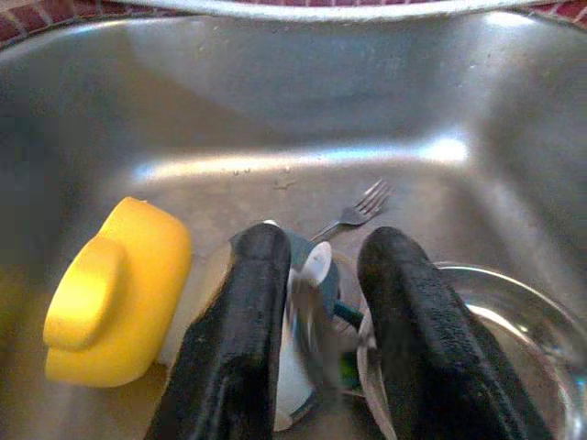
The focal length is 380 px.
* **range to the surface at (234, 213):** 32.9 centimetres
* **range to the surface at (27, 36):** 23.7 centimetres
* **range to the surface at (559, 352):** 22.3 centimetres
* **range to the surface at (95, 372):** 16.5 centimetres
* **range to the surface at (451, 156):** 35.2 centimetres
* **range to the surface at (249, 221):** 32.4 centimetres
